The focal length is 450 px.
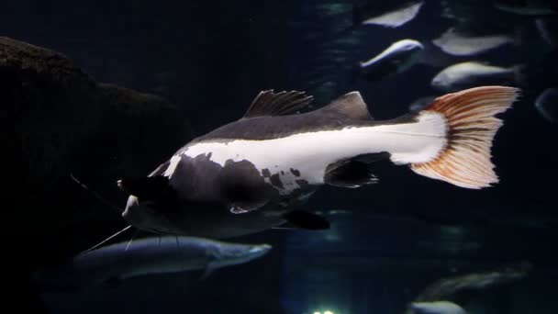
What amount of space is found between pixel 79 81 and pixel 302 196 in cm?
407

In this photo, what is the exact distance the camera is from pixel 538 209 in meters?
15.9

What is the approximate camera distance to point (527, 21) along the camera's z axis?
326 inches

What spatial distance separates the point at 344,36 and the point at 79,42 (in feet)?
19.7

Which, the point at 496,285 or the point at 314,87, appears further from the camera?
the point at 496,285

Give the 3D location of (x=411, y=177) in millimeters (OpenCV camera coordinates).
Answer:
(3612, 562, 12250)

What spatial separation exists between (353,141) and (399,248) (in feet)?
92.6

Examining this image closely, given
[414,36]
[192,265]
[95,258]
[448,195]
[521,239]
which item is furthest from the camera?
[521,239]

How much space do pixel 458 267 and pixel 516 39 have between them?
95.6 ft

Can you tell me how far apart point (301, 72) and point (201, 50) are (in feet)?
7.81

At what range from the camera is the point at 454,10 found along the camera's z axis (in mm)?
8695

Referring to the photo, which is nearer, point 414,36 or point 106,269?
point 106,269

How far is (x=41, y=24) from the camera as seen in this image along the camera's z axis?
10195 millimetres

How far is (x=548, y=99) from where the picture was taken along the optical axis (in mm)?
7719

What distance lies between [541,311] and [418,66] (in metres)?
48.1

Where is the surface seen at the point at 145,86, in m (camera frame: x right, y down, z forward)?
(-2.86, -1.51, 9.65)

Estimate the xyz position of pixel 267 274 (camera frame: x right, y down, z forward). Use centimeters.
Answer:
(-31, 315, 1201)

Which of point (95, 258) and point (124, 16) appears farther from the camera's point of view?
point (124, 16)

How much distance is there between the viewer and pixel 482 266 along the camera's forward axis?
106 feet

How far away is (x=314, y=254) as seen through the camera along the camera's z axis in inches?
1268

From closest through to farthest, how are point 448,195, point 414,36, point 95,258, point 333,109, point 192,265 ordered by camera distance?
point 333,109 < point 95,258 < point 192,265 < point 414,36 < point 448,195

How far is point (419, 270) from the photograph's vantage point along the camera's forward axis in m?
36.6

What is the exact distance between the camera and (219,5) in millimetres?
9500
